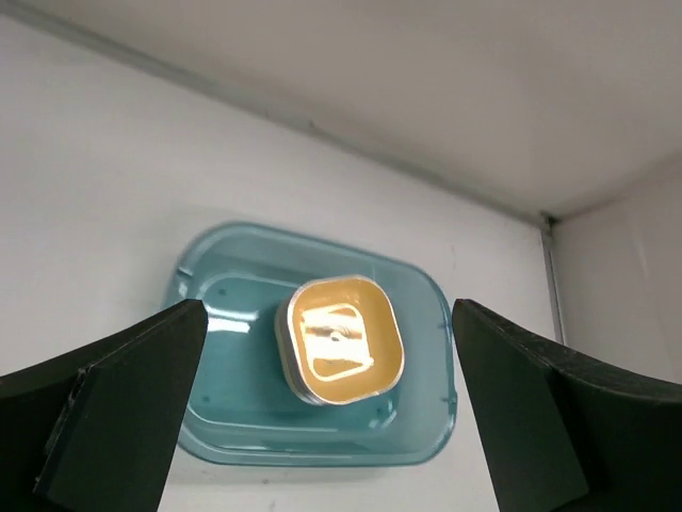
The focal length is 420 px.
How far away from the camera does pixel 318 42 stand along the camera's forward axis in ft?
1.75

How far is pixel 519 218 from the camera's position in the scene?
88.1 cm

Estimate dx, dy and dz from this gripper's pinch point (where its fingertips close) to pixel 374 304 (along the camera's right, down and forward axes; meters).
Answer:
(0.045, 0.038, 0.386)

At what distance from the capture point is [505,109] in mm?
626

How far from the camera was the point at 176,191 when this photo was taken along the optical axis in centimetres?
52.6

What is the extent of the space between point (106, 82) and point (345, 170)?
1.153 ft

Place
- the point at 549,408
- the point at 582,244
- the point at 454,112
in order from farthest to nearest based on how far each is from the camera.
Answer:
the point at 582,244 → the point at 454,112 → the point at 549,408

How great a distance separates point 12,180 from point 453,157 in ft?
2.08

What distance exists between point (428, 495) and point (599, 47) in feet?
2.06

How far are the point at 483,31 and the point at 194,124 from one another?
1.287 ft

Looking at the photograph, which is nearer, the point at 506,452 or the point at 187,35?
the point at 506,452

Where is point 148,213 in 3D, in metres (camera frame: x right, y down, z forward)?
(-0.235, -0.058, 0.500)

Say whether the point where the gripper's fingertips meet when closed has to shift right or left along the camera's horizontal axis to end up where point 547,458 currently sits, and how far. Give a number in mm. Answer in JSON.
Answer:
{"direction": "right", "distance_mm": 47}

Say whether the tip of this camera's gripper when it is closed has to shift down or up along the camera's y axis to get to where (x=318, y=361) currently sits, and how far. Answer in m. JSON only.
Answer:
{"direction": "down", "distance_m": 0.099}

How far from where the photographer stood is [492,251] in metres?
0.80

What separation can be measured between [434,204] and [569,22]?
1.114 feet

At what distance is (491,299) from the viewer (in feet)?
2.49

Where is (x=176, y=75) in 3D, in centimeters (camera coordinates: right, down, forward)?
(-23.5, -26.1, 57.8)

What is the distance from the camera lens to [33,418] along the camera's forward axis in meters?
0.07

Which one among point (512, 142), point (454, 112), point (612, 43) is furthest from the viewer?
point (512, 142)

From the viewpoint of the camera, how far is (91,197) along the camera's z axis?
0.47 metres

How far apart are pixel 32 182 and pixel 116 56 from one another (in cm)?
21.2

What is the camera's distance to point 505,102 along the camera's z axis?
612 mm

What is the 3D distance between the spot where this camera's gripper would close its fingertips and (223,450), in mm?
307

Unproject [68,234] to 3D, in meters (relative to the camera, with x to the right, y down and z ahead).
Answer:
(-0.300, -0.030, 0.450)

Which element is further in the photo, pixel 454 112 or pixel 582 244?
pixel 582 244
